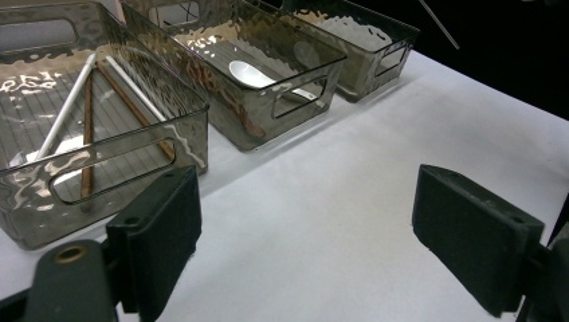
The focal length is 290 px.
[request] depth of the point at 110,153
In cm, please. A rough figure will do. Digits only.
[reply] 20
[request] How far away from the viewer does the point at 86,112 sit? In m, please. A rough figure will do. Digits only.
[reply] 0.31
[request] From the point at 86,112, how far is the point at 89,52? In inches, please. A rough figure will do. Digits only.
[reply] 5
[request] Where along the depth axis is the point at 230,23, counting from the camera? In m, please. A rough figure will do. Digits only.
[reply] 0.48
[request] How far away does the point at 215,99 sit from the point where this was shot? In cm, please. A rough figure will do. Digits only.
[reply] 30
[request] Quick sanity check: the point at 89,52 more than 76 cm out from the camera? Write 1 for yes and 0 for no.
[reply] 0
